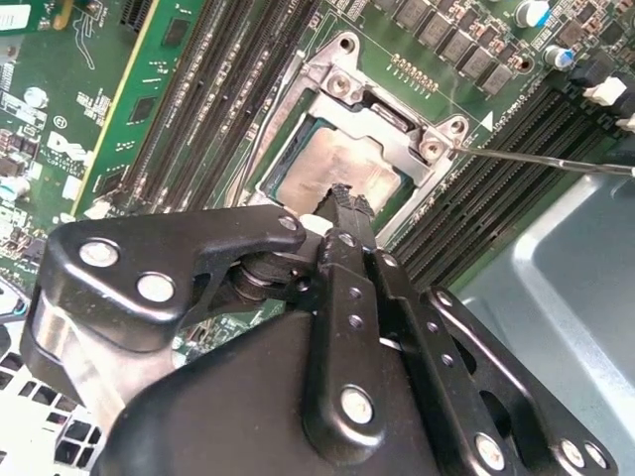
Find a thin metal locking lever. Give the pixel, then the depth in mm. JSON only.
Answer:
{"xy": [557, 162], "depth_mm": 116}

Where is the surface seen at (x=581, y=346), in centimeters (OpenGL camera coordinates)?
(9.8, -4.1, -14.3)

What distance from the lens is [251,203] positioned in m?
0.174

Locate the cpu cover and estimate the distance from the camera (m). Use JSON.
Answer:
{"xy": [396, 120], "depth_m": 0.156}

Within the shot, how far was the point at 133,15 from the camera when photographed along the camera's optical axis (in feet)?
0.431

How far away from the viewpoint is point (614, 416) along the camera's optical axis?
0.404ft

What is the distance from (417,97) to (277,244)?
0.092 m

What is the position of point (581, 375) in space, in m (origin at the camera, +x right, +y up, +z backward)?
(0.094, -0.049, -0.137)

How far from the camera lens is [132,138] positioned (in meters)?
0.149

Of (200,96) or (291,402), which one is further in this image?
(200,96)

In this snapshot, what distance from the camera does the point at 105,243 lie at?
0.071m

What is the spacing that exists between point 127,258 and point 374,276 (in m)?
0.070

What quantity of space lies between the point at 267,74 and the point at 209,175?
0.162 feet

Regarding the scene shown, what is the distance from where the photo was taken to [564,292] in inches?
6.37

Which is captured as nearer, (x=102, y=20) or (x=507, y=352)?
(x=507, y=352)

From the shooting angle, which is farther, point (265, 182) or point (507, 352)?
point (265, 182)

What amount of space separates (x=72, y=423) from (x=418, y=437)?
0.785ft

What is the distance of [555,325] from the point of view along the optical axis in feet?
0.508

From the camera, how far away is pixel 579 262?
162 mm
